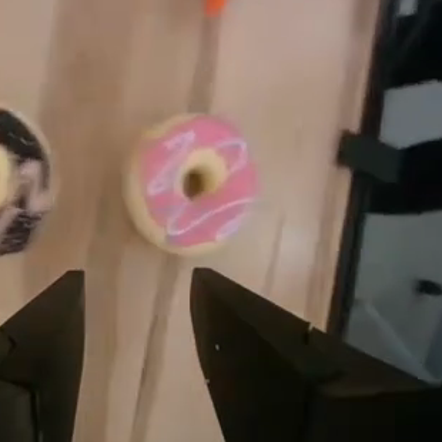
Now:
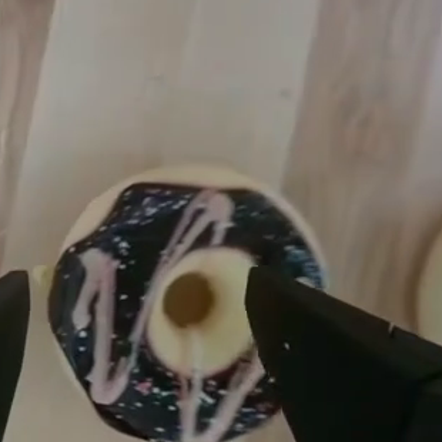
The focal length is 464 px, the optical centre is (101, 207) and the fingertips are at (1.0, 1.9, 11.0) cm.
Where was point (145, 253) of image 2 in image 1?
out of view
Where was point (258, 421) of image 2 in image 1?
[18, 244]
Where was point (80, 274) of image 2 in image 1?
out of view
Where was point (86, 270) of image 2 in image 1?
out of view
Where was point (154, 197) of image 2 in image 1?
out of view
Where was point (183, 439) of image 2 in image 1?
out of view
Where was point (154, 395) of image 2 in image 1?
out of view
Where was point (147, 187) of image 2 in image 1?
out of view
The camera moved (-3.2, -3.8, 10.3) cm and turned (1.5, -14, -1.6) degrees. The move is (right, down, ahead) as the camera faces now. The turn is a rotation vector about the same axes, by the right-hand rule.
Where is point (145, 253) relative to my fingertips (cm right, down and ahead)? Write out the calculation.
Same point in image 1: out of view, so can't triangulate
Depth ≈ 12.4 cm
Right of the camera = (x - centre x) * depth / focal length = (145 - 101) * 12.4 / 464 = 1.2 cm
Down from the camera = (y - centre y) * depth / focal length = (253 - 207) * 12.4 / 464 = 1.2 cm
From the fingertips = (right, down, depth) - fingertips = (1.2, 1.2, 12.4) - (1.0, 1.9, 11.0) = (0.2, -0.7, 1.4) cm
Would the fingertips close on that exact spot? no
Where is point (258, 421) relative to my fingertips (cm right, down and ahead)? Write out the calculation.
Same point in image 1: (18, 244)
Lens distortion: small
Without the rotation = (18, 244) rotated by (-1.5, 14, 1.6) degrees = (131, 255)
Disparity in y = 255 - 421 = -166 px
Pixels from centre = 255 - 207 = 48 px
Depth = (focal length * move down - pixels from centre * move ahead) / disparity = (464 * (-3.8) - 48 * 10.3) / (-166) = (-1763.2 - 494.4) / (-166) = -2257.6 / (-166) = 13.6 cm
Right of the camera = (x - centre x) * depth / focal length = (258 - 101) * 13.6 / 464 = 4.6 cm
Down from the camera = (y - centre y) * depth / focal length = (421 - 207) * 13.6 / 464 = 6.3 cm
From the fingertips = (right, down, depth) - fingertips = (4.6, 6.3, 13.6) - (1.0, 1.9, 11.0) = (3.6, 4.4, 2.6) cm
Would the fingertips close on that exact spot? no
